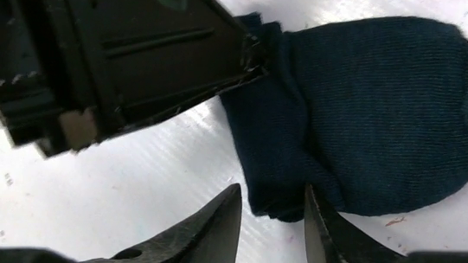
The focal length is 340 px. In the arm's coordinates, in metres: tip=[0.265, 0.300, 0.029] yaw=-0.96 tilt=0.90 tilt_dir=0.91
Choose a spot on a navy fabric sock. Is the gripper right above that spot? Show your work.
Navy fabric sock: pixel (381, 112)
Where the gripper would land: (273, 193)
Error right in the image ≈ 0.045 m
Error up in the image ≈ 0.035 m
Image right, in the arm's axes = (cos(yaw), sin(yaw)) = (cos(-0.96), sin(-0.96)) = (0.574, -0.819)
Image up, in the arm's axes = (-sin(yaw), cos(yaw)) = (0.819, 0.574)
Move = error right * image right + error up * image up = 0.045 * (0.574, -0.819) + 0.035 * (0.819, 0.574) = (0.054, -0.017) m
Goal = tip + move = (0.265, 0.300) + (0.054, -0.017) = (0.319, 0.283) m
Distance to move = sqrt(0.054^2 + (-0.017)^2) = 0.057 m
Lined up (within 0.02 m)? 0.057 >= 0.02, so no
